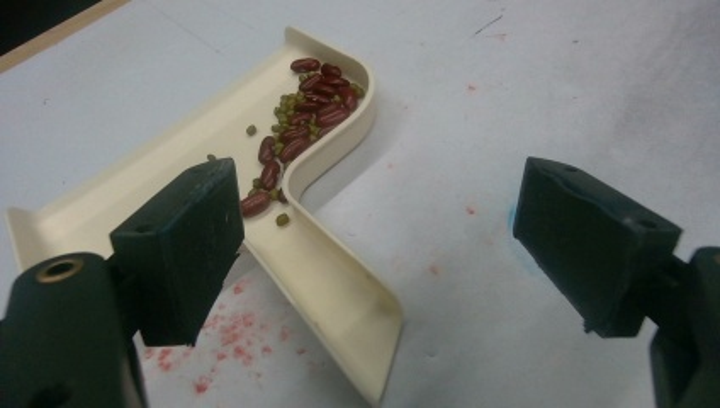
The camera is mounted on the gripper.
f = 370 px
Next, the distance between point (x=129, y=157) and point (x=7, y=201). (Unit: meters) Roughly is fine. Close to 0.08 m.
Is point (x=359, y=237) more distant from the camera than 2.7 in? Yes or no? yes
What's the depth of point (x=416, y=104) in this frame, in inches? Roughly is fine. Depth: 7 in.
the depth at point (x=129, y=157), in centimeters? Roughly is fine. 20 cm.
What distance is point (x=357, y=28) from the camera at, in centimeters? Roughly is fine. Depth: 23 cm.
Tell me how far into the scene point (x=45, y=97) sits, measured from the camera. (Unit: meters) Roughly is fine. It's 0.26 m away.
